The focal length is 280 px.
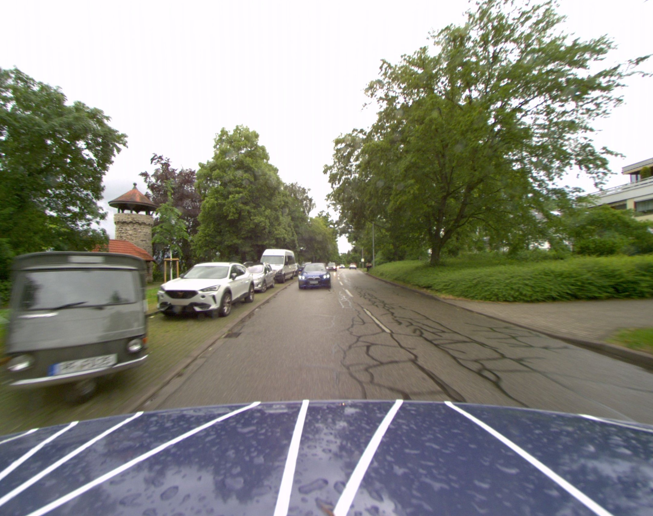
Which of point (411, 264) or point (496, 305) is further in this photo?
point (411, 264)

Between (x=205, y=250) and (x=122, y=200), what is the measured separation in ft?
32.6

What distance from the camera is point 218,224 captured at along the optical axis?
26132 mm

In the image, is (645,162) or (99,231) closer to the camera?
(99,231)

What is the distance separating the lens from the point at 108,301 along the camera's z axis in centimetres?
371

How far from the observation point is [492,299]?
10546mm

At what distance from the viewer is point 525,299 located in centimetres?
1016

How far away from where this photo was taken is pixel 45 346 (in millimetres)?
2544

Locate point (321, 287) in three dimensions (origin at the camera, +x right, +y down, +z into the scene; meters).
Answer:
(-0.40, 1.86, 17.44)

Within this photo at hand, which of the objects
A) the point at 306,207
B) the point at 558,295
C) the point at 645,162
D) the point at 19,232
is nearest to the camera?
the point at 558,295

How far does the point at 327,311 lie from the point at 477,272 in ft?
30.1

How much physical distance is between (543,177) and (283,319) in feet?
46.1

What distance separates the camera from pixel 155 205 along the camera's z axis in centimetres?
2818

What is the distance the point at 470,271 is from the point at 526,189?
16.0 feet

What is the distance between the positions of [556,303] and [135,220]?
106ft

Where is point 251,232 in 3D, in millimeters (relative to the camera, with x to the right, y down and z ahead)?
(-7499, -2464, 26861)

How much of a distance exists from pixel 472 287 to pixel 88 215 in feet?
71.0

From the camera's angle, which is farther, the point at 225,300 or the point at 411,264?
the point at 411,264

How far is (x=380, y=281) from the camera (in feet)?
76.0

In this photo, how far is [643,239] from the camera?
52.0 feet

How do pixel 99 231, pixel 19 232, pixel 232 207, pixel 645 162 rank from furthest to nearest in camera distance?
1. pixel 645 162
2. pixel 232 207
3. pixel 99 231
4. pixel 19 232

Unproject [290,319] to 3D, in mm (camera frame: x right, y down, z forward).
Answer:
(-1079, 1771, 7938)

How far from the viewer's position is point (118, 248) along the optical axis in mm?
24073
